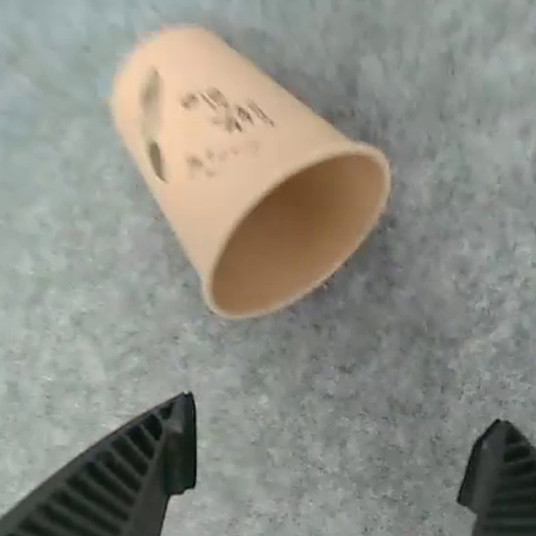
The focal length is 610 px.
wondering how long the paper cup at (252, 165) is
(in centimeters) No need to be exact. Approximately 11 cm.
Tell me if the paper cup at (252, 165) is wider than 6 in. no
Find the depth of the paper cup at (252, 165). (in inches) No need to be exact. About 7 in from the camera.
